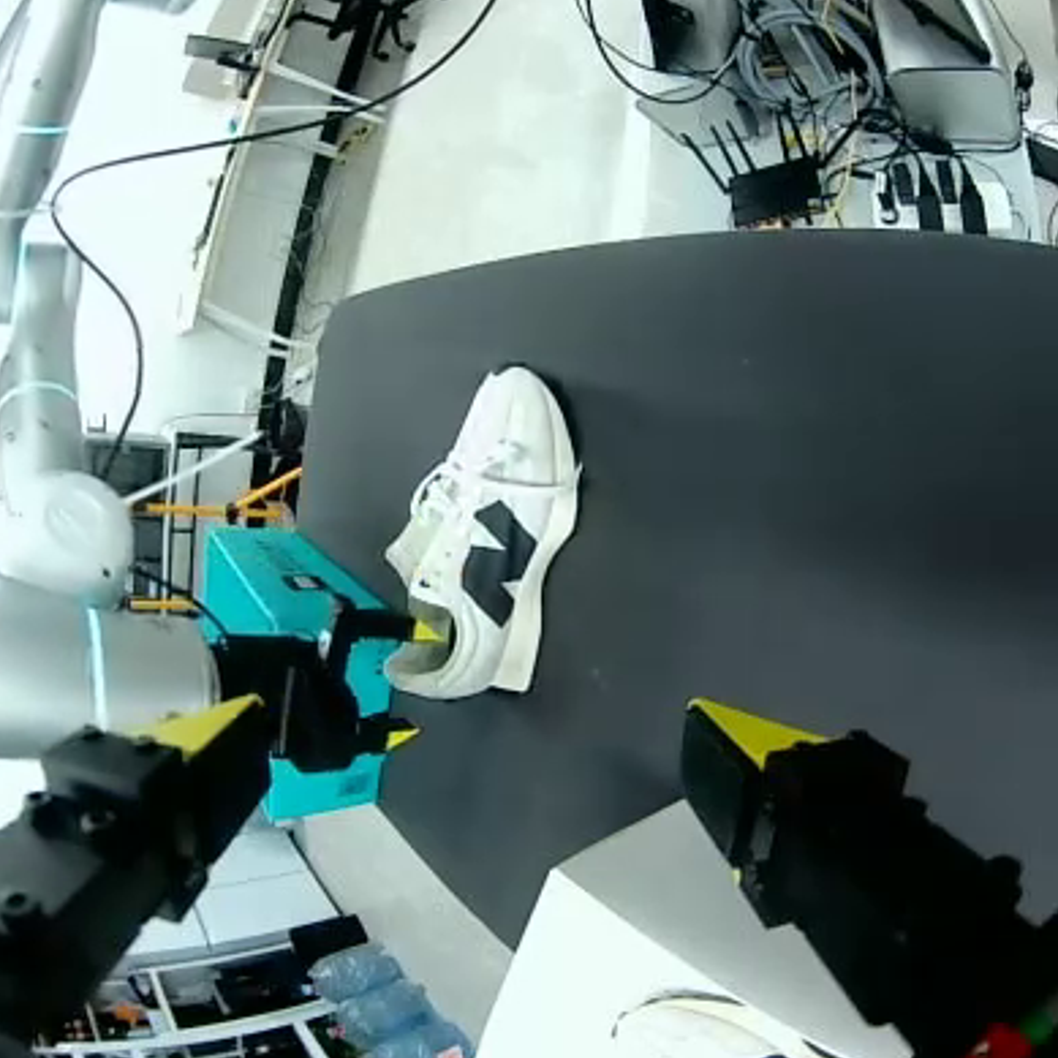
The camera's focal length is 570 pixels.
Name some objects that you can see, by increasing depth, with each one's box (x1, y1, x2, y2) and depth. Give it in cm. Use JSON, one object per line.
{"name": "white sneaker", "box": [386, 367, 579, 699], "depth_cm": 45.6}
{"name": "teal box", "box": [204, 528, 392, 821], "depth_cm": 69.6}
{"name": "clear plastic bottle", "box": [307, 944, 403, 1004], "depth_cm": 193.5}

